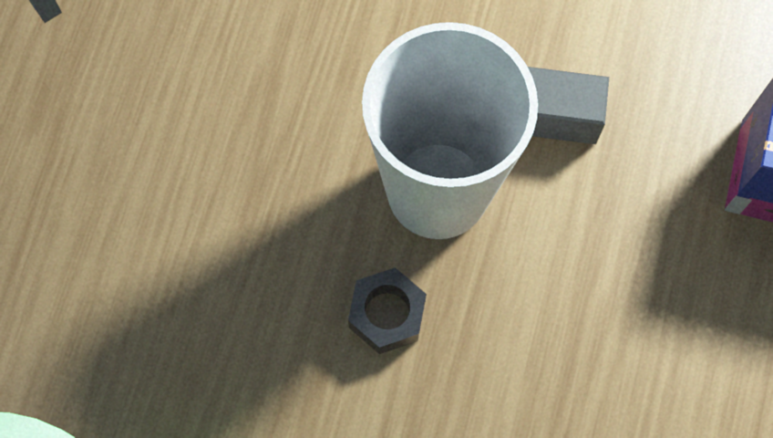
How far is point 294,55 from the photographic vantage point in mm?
650

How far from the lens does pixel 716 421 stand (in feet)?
1.968

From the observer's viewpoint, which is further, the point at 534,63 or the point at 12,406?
the point at 534,63

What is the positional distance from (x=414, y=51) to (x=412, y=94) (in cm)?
3.7

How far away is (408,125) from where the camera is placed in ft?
1.976

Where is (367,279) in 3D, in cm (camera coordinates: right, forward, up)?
(-0.8, 60.0, -2.7)

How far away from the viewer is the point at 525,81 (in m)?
0.527

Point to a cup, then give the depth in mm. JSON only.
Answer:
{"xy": [447, 123], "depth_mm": 611}

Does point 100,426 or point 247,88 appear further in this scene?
point 247,88

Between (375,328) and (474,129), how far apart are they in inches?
3.95

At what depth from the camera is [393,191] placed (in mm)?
567

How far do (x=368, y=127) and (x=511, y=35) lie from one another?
6.21 inches

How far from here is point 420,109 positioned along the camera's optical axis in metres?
0.595

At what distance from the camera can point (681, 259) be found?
24.46 inches

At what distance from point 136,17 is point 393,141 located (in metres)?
0.151

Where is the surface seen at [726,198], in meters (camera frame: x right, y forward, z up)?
(0.159, 0.628, 0.010)

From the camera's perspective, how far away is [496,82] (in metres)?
0.556

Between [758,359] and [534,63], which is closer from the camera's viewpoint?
[758,359]
